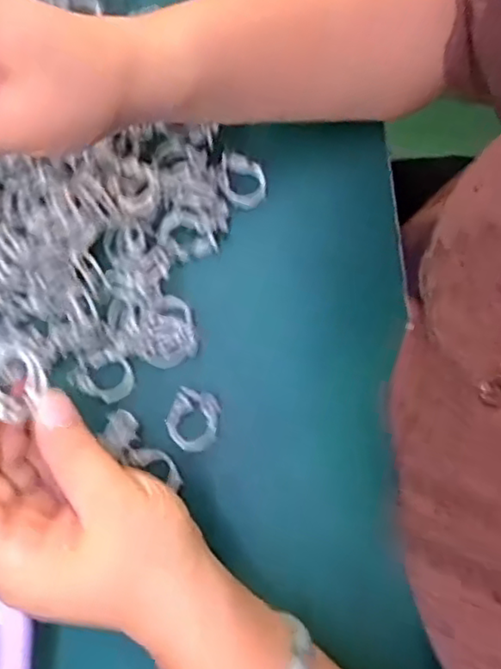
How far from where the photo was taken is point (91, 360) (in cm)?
34.2

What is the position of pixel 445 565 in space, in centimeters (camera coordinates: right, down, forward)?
(7.5, 8.9, 24.8)

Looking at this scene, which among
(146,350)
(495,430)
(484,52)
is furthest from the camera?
(146,350)

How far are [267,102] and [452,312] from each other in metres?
0.135

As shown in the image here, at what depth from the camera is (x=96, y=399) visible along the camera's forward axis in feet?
1.126

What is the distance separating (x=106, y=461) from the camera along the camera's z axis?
265mm

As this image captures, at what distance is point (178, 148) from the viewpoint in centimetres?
35.5

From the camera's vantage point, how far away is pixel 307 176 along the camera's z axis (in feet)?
1.151

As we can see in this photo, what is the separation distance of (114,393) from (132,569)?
11.1cm

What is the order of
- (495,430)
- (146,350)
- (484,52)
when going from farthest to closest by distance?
(146,350)
(484,52)
(495,430)

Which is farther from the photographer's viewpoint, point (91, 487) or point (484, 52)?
point (484, 52)

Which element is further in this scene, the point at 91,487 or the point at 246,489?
the point at 246,489

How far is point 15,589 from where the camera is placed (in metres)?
0.239

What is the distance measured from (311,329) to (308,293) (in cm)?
2.1

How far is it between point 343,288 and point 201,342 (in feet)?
0.283

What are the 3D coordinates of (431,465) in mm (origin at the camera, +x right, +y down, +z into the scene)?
(75, 53, 262)

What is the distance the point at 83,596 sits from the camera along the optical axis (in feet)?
0.808

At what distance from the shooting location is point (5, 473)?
0.274m

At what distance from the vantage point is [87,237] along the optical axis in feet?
1.092

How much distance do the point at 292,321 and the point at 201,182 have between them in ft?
0.308

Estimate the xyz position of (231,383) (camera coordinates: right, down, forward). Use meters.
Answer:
(-0.010, 0.027, 0.350)

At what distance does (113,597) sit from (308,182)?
0.753ft

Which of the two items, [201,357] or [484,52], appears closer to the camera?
[484,52]
